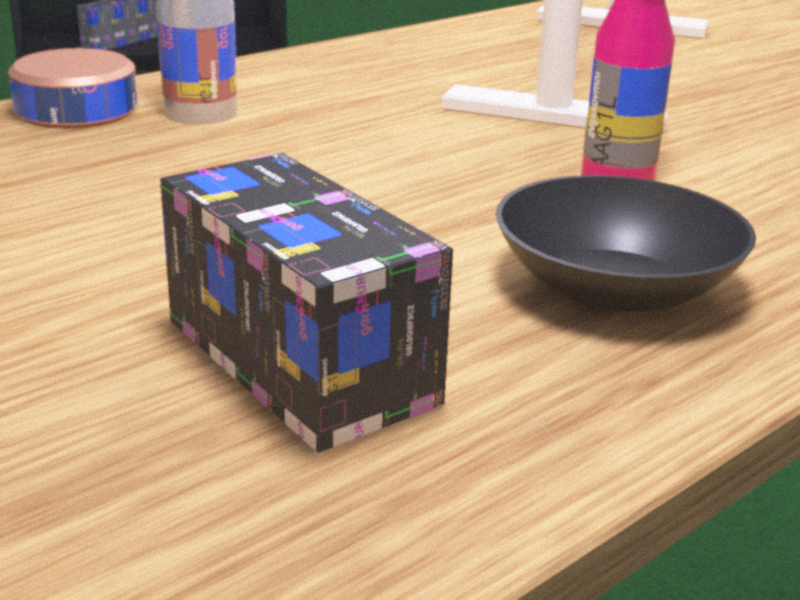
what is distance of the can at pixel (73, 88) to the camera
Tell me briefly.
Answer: Estimated at 737 millimetres.
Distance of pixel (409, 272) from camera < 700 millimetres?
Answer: Yes
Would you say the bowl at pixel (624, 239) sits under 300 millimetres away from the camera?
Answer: No
